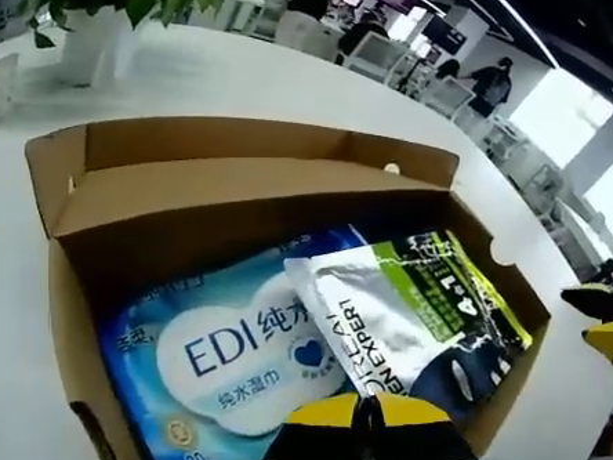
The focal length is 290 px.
depth of the green-and-silver pouch at (403, 317): 142mm
camera depth of the spot at (445, 39): 2917mm
the spot at (220, 319) depth from viewpoint: 141mm
nearer to lens (the spot at (464, 36) / the spot at (236, 73)): the spot at (236, 73)
distance camera to the spot at (387, 183): 220mm
